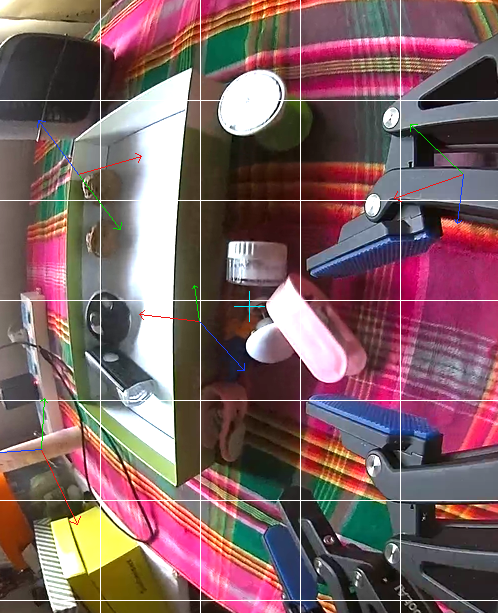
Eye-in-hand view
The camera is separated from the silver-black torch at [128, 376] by 8.4 inches.
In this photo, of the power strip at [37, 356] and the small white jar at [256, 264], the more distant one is the power strip.
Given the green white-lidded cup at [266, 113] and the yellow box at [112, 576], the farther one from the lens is the yellow box.
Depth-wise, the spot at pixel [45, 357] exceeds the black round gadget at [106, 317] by 5.1 inches.
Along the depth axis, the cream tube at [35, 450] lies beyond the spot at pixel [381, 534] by 6.7 inches.
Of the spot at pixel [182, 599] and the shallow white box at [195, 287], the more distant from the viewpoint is the spot at pixel [182, 599].
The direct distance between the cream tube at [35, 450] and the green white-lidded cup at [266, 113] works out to 16.8 inches.
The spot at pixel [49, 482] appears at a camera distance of 16.4 inches.
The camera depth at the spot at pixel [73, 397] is 13.6 inches.
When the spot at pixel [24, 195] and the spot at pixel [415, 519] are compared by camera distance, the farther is the spot at pixel [24, 195].
